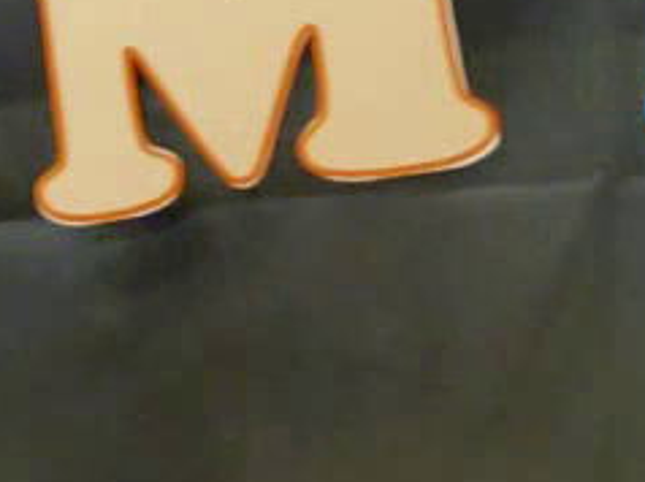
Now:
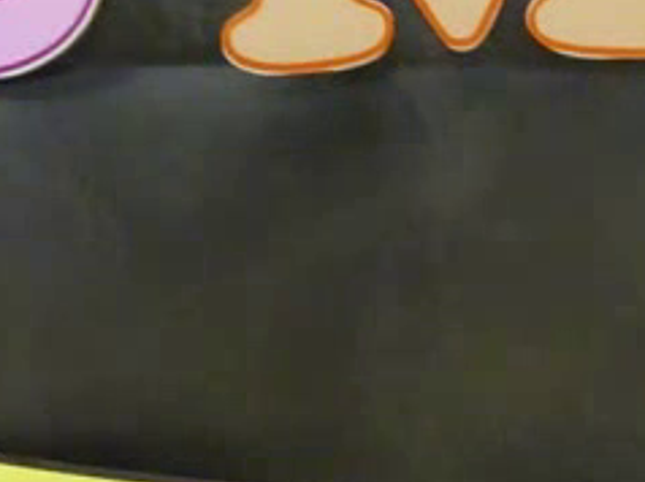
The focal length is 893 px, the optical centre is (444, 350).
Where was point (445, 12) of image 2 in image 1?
[225, 154]
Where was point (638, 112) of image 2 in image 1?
[415, 221]
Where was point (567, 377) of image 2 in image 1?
[385, 465]
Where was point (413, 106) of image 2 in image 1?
[210, 239]
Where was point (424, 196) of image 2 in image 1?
[231, 316]
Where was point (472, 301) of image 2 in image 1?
[288, 406]
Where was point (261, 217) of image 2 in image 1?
[95, 348]
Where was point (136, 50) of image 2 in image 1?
out of view
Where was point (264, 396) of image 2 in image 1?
out of view
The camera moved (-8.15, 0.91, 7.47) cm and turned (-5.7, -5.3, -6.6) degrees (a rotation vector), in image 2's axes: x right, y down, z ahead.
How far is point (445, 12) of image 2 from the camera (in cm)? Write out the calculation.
Same point in image 1: (225, 154)
Lens distortion: too large to triangulate
Depth by eye ≈ 57.1 cm
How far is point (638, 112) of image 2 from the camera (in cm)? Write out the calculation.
Same point in image 1: (415, 221)
Lens distortion: too large to triangulate
Depth by eye ≈ 58.8 cm
